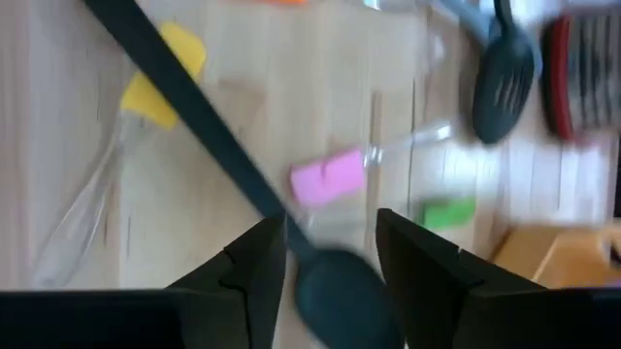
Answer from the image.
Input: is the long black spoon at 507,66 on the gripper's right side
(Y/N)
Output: Y
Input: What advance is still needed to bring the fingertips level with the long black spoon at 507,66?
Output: 21.0 cm ahead.
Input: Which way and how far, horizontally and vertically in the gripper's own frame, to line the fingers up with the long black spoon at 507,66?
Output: Shift 17.1 cm right and 4.8 cm up.
